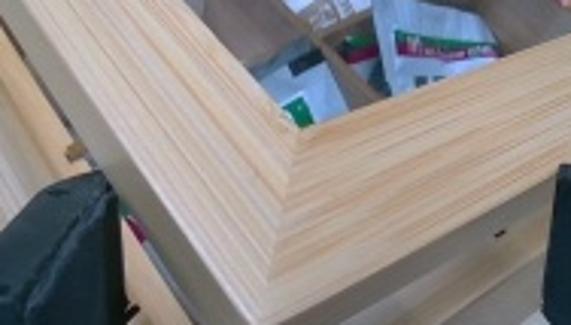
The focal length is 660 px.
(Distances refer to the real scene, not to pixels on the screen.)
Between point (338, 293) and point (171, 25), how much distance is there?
0.205ft

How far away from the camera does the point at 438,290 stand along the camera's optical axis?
5.46 inches

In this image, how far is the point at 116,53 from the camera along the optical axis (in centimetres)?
10.9

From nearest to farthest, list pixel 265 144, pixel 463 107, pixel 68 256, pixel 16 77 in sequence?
1. pixel 68 256
2. pixel 265 144
3. pixel 463 107
4. pixel 16 77

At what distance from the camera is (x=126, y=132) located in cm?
9.4

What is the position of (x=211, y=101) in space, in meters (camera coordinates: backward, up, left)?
(-0.103, 0.009, 0.012)

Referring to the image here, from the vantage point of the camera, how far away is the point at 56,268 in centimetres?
7.2

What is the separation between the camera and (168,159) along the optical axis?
0.302 feet

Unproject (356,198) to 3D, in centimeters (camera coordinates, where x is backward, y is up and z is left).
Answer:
(-9.3, -0.5, -1.0)

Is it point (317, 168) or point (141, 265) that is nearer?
point (317, 168)

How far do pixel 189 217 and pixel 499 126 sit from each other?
0.190 ft

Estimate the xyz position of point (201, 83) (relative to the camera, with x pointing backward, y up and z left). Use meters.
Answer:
(-0.107, 0.013, 0.014)

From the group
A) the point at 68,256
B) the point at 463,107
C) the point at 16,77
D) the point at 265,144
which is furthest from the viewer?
the point at 16,77

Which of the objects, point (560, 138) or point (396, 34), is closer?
point (560, 138)

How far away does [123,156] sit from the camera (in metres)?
0.093

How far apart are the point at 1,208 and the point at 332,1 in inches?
5.32

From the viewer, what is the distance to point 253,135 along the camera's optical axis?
0.319ft

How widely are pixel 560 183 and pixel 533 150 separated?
0.055 feet

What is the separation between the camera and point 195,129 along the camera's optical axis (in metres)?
0.096

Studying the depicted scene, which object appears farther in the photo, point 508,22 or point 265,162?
point 508,22

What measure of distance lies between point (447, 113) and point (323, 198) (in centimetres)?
3.5

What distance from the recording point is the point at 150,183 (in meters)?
0.089
